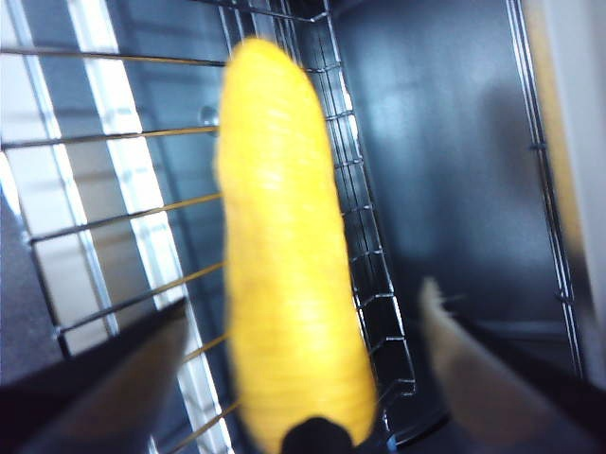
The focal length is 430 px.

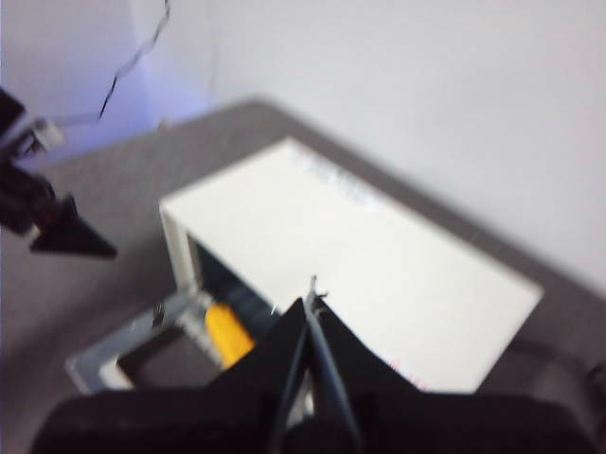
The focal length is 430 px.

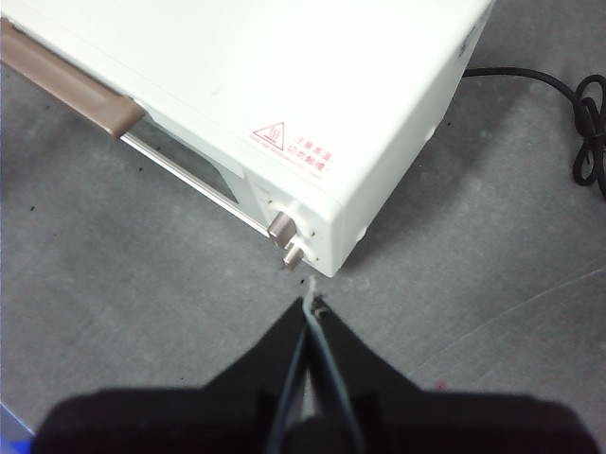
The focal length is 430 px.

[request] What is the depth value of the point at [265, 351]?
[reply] The point at [265, 351] sits 93 mm from the camera.
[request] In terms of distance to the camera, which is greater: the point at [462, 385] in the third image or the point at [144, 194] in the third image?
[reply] Out of the point at [462, 385] in the third image and the point at [144, 194] in the third image, the one further from the camera is the point at [144, 194] in the third image.
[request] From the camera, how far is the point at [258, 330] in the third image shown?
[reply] Along the camera's viewing axis, the point at [258, 330] in the third image shown is 410 mm out.
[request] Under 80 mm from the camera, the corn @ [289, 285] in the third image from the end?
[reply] No.
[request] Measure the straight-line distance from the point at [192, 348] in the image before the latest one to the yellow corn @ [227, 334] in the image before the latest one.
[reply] Measured in 3D, the distance from the point at [192, 348] in the image before the latest one to the yellow corn @ [227, 334] in the image before the latest one is 119 mm.
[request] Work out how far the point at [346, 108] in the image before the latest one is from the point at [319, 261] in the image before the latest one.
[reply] The vector from the point at [346, 108] in the image before the latest one to the point at [319, 261] in the image before the latest one has a length of 523 mm.
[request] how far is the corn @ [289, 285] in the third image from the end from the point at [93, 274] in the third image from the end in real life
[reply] The distance from the point at [93, 274] in the third image from the end to the corn @ [289, 285] in the third image from the end is 110 mm.
